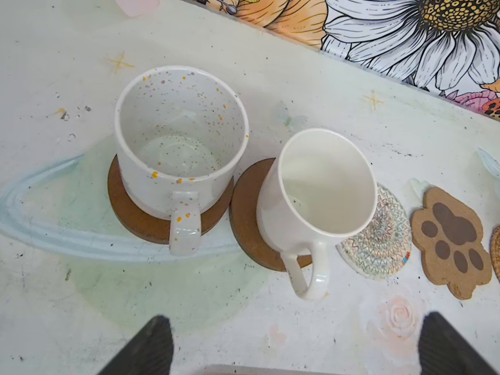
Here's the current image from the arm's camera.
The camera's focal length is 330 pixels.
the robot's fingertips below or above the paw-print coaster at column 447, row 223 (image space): Below.
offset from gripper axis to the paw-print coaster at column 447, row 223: 193 mm right / 176 mm down.
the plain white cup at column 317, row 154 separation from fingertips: 189 mm.
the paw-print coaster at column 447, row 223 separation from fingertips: 373 mm.
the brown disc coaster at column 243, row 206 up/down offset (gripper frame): 100 mm down.
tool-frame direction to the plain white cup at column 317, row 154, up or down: Down.
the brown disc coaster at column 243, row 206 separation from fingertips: 228 mm.
